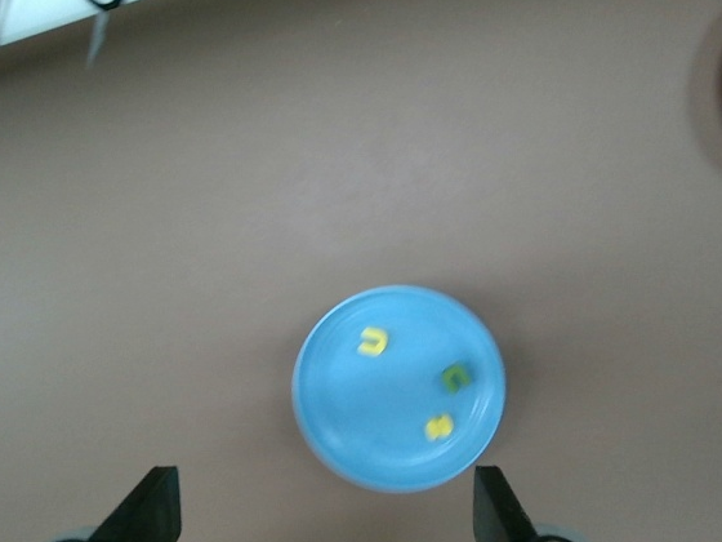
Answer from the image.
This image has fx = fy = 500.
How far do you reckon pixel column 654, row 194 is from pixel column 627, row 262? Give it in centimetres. Looks like 6.8 centimetres.
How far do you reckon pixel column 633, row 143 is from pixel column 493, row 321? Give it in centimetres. Looks like 21.0 centimetres.
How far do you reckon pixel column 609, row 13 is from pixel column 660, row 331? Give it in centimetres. Looks like 29.8 centimetres.
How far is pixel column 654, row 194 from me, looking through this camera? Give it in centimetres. Approximately 46.7 centimetres.
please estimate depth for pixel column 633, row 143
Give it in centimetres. About 46.5 centimetres.
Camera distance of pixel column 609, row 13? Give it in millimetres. Looks like 461 millimetres.
